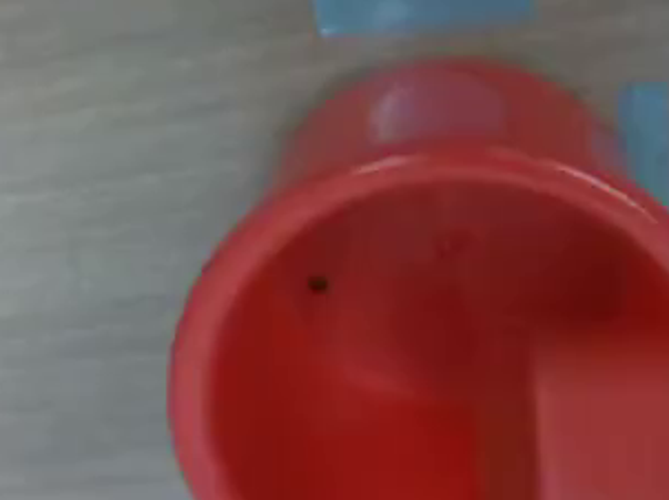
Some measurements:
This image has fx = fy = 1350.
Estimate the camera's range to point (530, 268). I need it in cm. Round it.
Roughly 28 cm
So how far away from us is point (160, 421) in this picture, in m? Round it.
Roughly 0.32 m
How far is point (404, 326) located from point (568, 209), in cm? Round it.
Roughly 4 cm
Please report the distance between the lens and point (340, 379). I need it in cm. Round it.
Roughly 29 cm
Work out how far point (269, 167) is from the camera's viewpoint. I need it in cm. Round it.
Roughly 29 cm
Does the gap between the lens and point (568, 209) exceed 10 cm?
Yes
